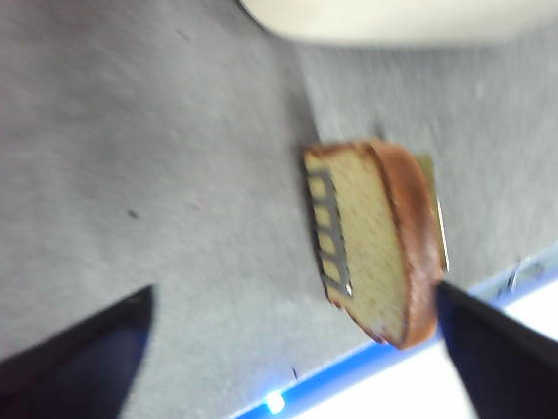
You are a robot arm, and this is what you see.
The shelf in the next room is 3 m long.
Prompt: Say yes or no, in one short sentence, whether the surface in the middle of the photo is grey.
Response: Yes, the surface is grey.

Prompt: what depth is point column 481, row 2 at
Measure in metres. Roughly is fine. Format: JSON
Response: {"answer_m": 0.27}

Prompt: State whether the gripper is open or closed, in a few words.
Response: It is open.

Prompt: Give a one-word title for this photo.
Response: Bread

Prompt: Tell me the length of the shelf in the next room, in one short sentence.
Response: The shelf in the next room is 3 m long.

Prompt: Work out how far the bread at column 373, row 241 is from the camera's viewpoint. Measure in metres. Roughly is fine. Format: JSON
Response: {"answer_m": 0.24}

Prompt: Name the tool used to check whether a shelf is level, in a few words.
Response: A spirit level

